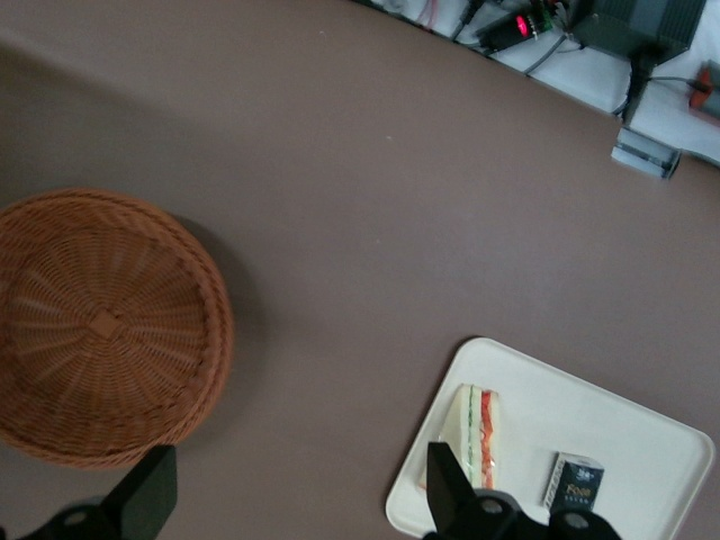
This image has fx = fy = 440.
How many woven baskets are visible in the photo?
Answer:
One.
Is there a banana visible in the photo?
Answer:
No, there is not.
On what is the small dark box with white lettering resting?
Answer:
On the white tray.
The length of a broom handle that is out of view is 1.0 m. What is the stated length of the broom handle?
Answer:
The stated length of the broom handle is 1.0 m.
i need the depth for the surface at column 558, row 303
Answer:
537 mm
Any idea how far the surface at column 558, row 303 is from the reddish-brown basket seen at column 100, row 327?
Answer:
540 mm
